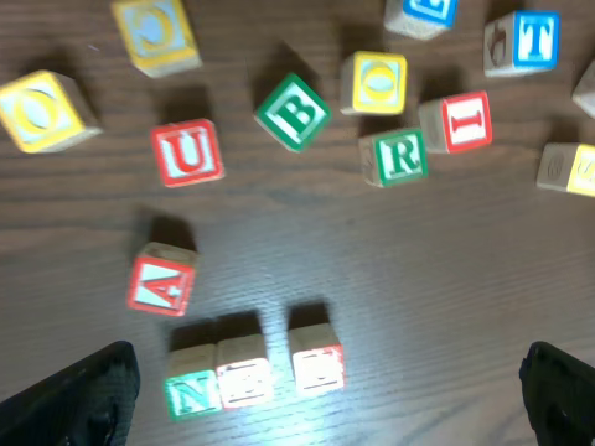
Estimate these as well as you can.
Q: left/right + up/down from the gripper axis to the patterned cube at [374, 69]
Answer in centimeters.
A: To line the gripper up with the patterned cube at [374, 69] in its own frame, it should move 2.6 centimeters to the right and 5.1 centimeters up.
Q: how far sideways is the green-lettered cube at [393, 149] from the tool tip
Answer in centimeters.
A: Just about 3.8 centimeters to the right.
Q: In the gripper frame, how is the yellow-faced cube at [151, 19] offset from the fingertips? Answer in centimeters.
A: Go 8.1 centimeters to the left, 7.6 centimeters up and 13.8 centimeters forward.
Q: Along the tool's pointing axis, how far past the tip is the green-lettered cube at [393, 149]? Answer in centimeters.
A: 15.1 centimeters along the approach axis.
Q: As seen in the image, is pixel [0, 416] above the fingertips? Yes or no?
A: No.
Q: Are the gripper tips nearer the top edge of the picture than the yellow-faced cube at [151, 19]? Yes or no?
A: No.
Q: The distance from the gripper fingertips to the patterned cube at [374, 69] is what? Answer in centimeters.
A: About 16.8 centimeters straight-line.
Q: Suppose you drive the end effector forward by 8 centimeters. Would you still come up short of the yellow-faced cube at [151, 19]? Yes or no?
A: yes
